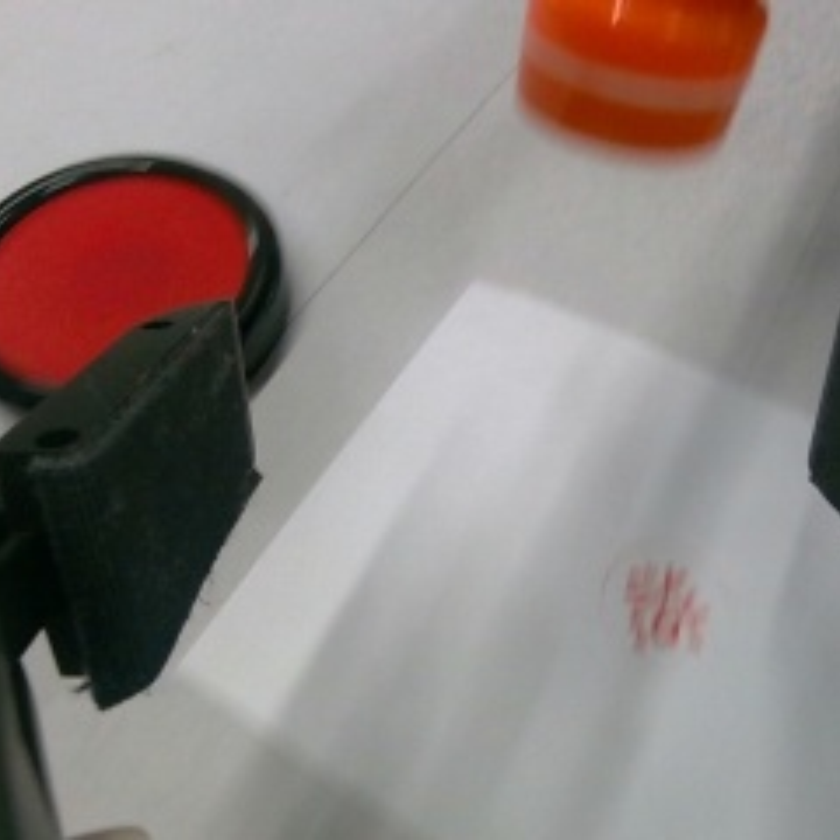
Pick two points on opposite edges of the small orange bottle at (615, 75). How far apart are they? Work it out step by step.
Real size ≈ 2.5 cm
Opposite edges: (519, 75), (747, 75)
Size in pixels = 747 - 519 = 228 px
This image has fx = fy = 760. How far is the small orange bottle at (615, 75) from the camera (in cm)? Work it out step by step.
Depth = focal length · real size / size in pixels = 760 · 2.5 / 228 = 8.3 cm
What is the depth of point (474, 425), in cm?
15.8
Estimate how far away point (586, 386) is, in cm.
16.3
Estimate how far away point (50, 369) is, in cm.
14.6
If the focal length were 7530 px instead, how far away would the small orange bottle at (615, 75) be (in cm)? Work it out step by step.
Depth = focal length · real size / size in pixels = 7530 · 2.5 / 228 = 82.6 cm
